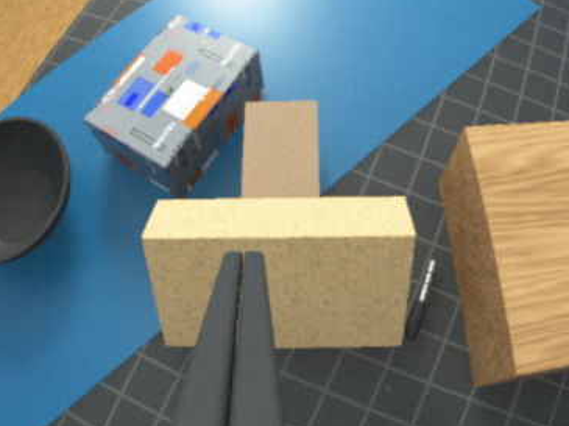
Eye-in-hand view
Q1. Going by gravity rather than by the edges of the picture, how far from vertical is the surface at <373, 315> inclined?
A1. 37°

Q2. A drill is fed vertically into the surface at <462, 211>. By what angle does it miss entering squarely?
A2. 90°

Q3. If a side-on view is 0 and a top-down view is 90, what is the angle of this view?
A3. 68°

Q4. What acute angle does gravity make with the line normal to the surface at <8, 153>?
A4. 49°

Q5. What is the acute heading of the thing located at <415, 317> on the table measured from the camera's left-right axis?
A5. 69°

